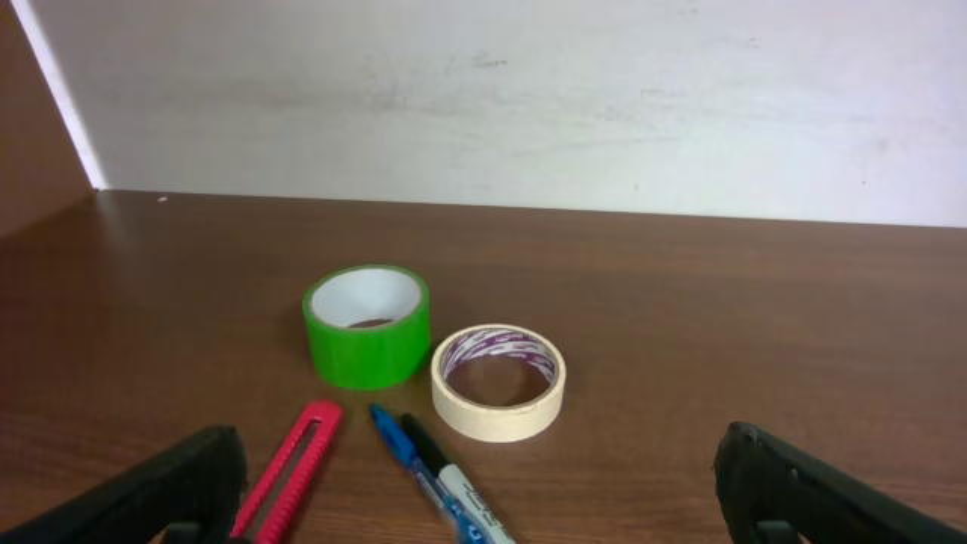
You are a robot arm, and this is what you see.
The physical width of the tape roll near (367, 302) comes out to 0.081 metres.
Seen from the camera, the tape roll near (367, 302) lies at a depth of 0.390 metres.
